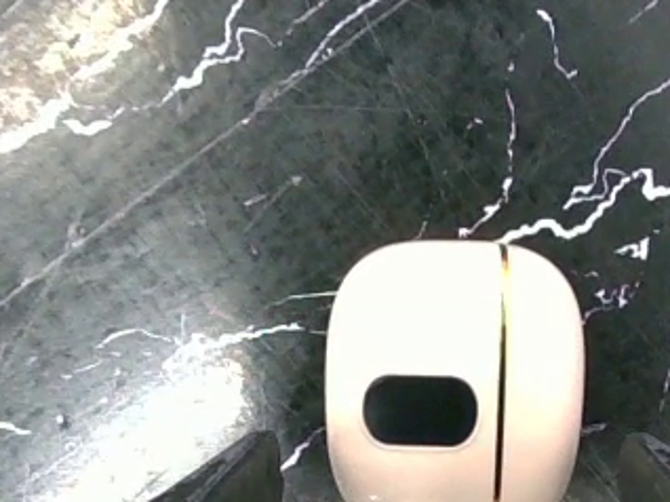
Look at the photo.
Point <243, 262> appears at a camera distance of 15.9 centimetres.
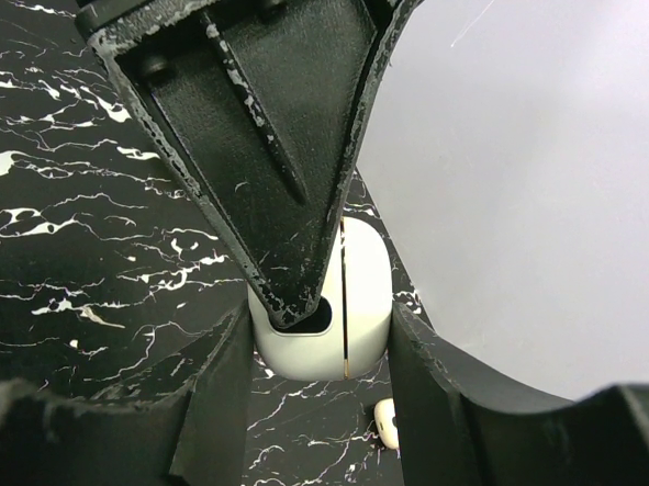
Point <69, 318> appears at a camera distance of 31.9 centimetres.
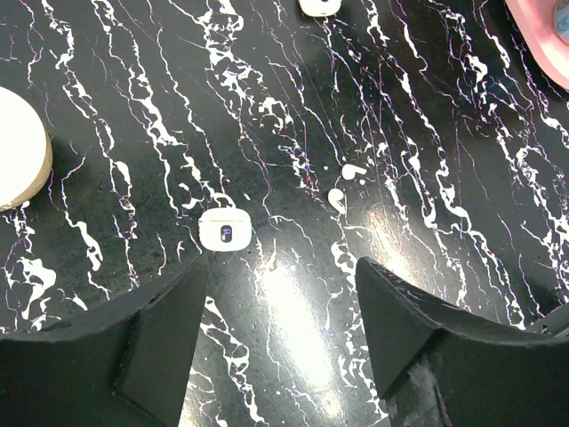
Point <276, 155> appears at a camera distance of 40.7 centimetres.
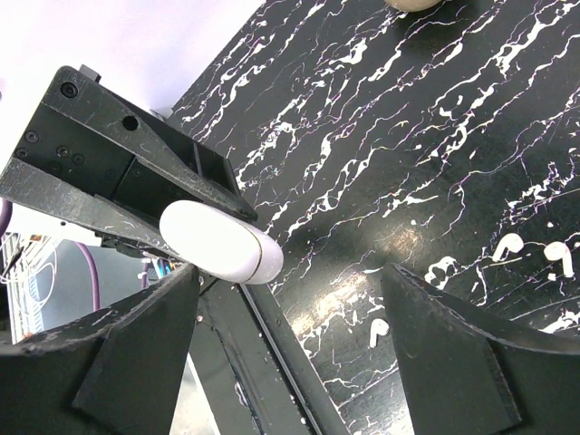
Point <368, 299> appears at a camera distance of 40.3 centimetres.
